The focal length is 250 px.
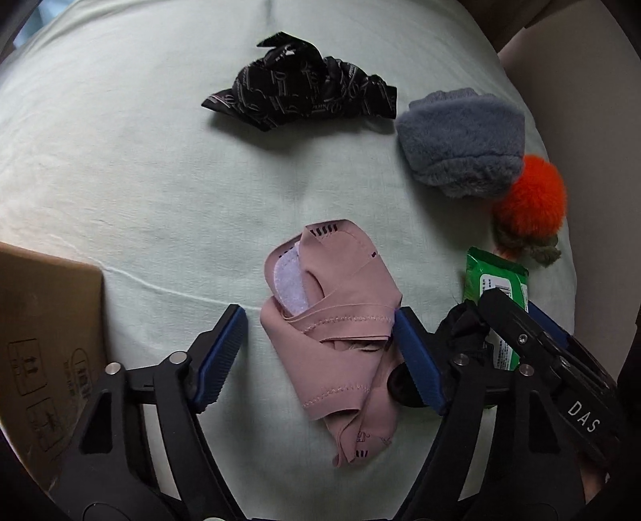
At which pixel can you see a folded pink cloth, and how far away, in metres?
[332,328], 0.099 metres

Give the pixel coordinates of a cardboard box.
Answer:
(44, 341)

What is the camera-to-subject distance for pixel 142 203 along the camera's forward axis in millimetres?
106

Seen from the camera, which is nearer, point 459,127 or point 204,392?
point 204,392

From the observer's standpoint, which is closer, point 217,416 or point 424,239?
point 217,416

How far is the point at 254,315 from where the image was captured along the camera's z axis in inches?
4.39

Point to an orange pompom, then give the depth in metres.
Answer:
(529, 196), 0.119 metres

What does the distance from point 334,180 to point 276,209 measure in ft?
0.119

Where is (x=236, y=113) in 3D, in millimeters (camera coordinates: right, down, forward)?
(-46, -72, 115)

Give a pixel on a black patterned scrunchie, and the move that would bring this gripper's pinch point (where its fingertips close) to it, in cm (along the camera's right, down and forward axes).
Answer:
(300,100), offset (-1.1, -11.5, -1.2)

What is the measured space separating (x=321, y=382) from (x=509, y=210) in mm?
164

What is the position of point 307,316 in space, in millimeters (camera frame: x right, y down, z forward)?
(-6, 29, 99)

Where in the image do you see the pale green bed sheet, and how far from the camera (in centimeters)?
(140, 180), 10.8 centimeters

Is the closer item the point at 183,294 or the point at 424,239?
the point at 183,294

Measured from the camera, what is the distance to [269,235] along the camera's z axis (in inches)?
4.73

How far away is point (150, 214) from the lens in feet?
0.350

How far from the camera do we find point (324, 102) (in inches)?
4.91

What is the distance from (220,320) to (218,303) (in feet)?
0.044

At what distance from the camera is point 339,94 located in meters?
0.123

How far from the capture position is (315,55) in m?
0.104

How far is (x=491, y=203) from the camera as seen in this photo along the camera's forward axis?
15.7 cm

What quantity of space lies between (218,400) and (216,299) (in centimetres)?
5.3
